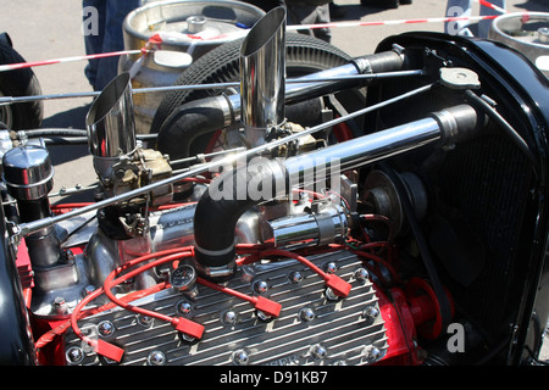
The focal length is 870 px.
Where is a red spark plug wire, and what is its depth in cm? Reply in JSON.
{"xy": [95, 294], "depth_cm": 144.9}
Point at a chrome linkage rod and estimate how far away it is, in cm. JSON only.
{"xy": [203, 167], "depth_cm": 144.5}
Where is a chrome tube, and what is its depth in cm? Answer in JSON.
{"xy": [362, 150], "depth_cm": 146.0}
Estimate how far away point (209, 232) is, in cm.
141.6
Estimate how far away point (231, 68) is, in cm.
191.0
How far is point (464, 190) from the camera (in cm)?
163.0
